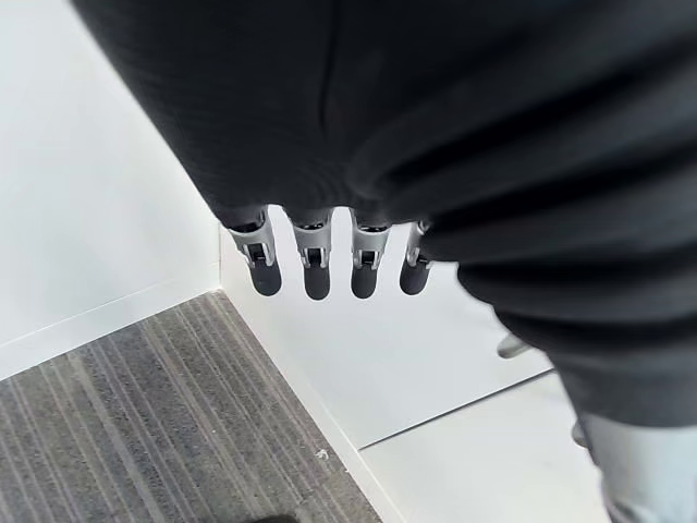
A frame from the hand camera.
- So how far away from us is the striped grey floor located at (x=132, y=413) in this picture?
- I'd estimate 53.8 cm.
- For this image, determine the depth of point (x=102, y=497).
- 47.8 cm, roughly.
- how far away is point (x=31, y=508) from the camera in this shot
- Around 44.5 cm.
